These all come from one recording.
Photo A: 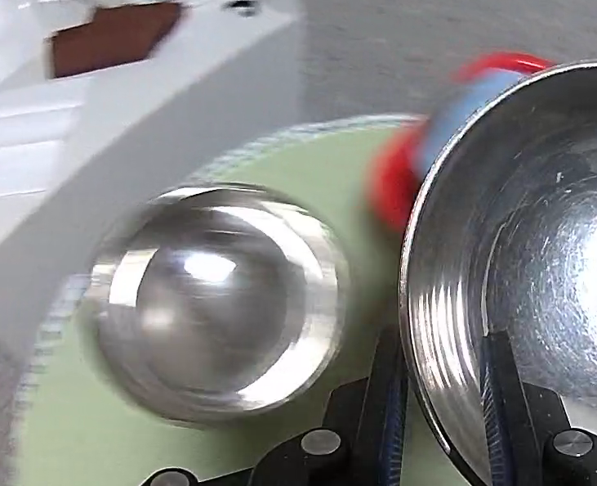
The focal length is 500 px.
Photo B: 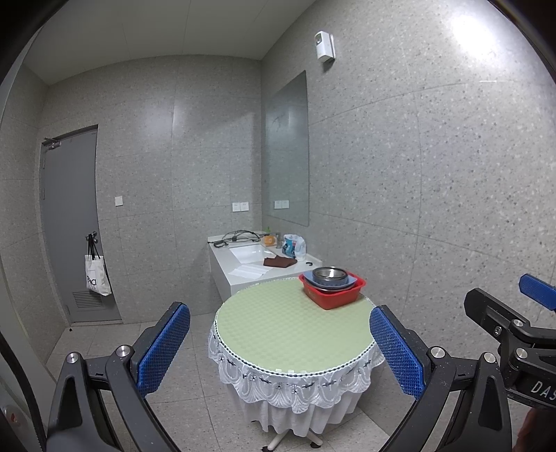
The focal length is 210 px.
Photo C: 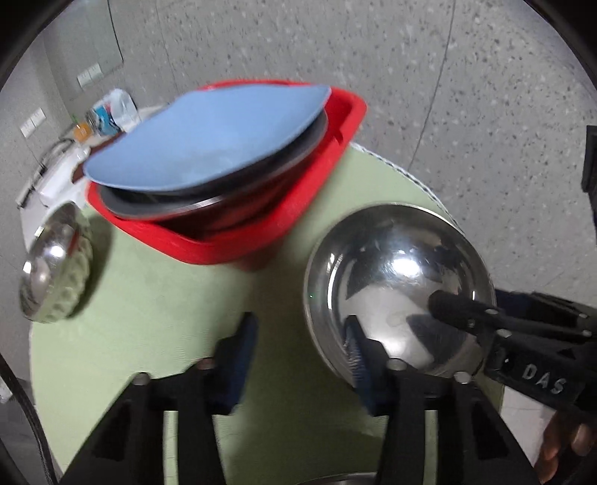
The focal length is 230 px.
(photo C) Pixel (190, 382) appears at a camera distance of 0.061 meters.
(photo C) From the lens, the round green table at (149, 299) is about 0.138 meters away.
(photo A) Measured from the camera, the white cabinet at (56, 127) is 0.690 meters away.
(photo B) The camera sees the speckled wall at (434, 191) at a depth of 0.619 meters.
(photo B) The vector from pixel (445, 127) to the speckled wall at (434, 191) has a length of 0.249 meters.
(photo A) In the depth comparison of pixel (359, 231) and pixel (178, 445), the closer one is pixel (178, 445).
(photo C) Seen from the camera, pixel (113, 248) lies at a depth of 0.162 meters.
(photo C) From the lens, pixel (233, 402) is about 0.065 meters away.
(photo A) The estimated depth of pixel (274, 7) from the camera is 0.838 meters.
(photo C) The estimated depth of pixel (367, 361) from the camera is 0.082 meters.
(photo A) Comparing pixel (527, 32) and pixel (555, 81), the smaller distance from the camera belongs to pixel (555, 81).
